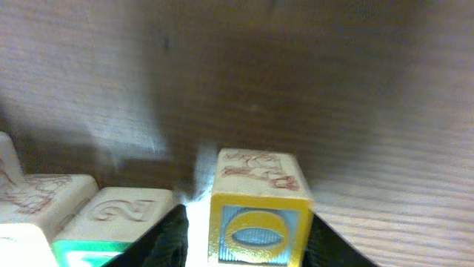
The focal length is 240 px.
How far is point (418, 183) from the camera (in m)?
0.10
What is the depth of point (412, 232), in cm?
10.9
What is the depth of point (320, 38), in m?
0.08
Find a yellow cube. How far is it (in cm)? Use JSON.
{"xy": [262, 203], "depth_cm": 6.9}
